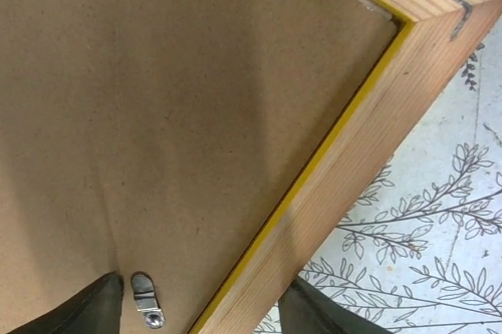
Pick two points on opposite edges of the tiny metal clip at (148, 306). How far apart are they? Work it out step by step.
Physical size ≈ 2.2 cm
Endpoints: (138, 272), (155, 329)
Size in pixels = √((155 − 138)² + (329 − 272)²) = 59 px
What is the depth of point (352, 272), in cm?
14.9
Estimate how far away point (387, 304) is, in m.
0.15
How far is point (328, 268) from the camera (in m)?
0.15
